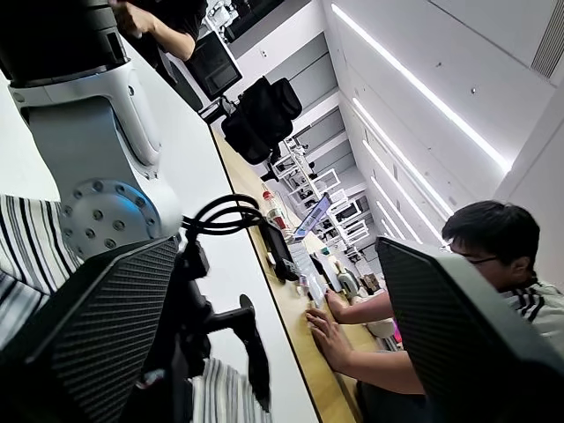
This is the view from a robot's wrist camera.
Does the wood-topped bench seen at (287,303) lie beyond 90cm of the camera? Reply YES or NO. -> NO.
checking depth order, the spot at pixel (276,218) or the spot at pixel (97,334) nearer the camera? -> Of the spot at pixel (276,218) and the spot at pixel (97,334), the lower depth value goes to the spot at pixel (97,334).
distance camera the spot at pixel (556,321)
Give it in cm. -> The distance between the camera and the spot at pixel (556,321) comes out to 62.6cm.
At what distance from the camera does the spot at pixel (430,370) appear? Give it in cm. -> The spot at pixel (430,370) sits 7.1cm from the camera.
